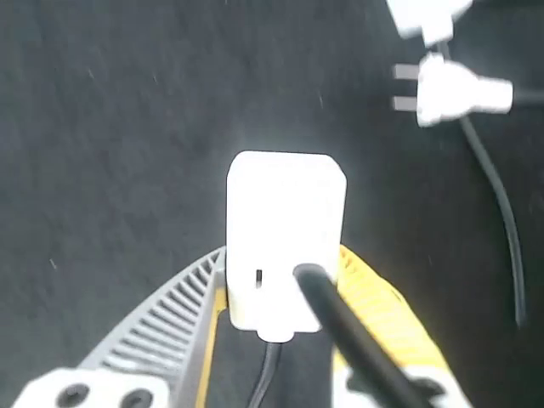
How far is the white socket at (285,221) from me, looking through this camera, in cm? The camera is 10.4 centimetres from the white socket at (285,221).
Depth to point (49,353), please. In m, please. That's 0.199 metres.
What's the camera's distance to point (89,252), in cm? That's 19.4 centimetres.
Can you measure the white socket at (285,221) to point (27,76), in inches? Looks like 6.5 inches.
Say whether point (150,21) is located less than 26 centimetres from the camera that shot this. yep
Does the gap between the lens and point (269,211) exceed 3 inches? yep
